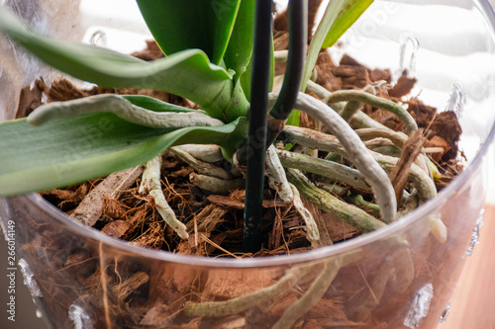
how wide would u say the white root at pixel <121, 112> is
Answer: 0.6 cm
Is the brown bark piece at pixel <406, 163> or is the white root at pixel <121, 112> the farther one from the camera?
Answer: the brown bark piece
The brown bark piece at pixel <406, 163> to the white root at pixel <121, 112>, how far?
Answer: 9.6 cm
